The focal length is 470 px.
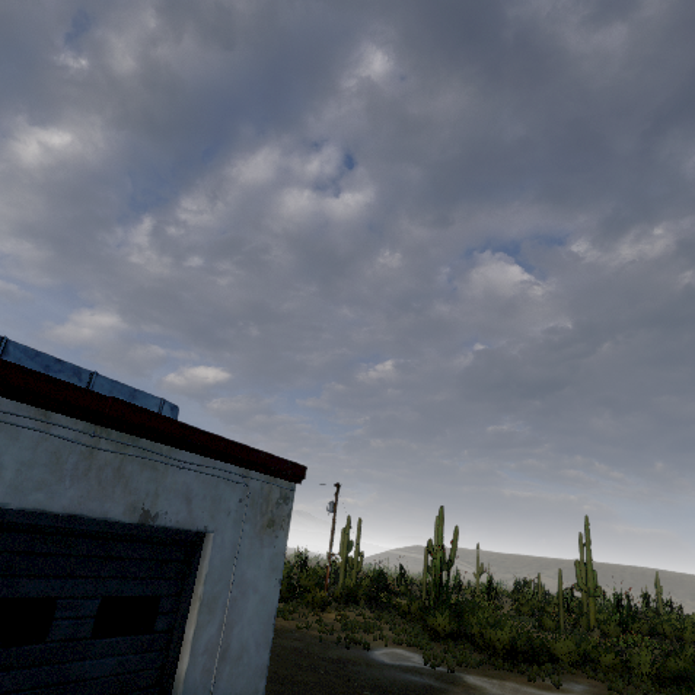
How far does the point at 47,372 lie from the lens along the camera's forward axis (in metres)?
4.98

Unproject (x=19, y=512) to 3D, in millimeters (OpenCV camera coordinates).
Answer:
(-2635, 1340, 3609)

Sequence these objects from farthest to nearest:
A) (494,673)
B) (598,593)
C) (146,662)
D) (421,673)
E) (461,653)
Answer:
(598,593) > (461,653) > (494,673) > (421,673) > (146,662)

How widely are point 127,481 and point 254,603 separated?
2.42m

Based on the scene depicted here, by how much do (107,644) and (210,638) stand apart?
1.16 metres

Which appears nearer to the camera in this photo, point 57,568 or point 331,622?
point 57,568

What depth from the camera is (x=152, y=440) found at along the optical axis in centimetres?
457

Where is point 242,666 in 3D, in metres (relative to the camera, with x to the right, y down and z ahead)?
(-1.23, 3.76, 5.24)

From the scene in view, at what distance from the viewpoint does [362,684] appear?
44.3 feet

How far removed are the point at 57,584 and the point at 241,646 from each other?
2.40 metres

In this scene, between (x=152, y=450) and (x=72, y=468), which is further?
(x=152, y=450)

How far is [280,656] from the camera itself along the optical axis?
1522 centimetres

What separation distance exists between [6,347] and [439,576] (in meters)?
30.2

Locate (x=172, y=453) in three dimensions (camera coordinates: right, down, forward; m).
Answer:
(-1.84, 1.14, 4.79)

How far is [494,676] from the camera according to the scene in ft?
58.3

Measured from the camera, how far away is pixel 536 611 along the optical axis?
2554 inches

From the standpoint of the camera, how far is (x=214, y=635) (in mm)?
4957

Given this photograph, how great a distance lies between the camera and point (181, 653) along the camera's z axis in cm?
467

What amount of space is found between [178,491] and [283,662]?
12.9m

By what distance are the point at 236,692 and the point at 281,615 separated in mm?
22084

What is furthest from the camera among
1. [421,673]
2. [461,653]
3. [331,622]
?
[331,622]

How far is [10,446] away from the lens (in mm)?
3526

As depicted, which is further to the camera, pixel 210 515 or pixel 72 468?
pixel 210 515
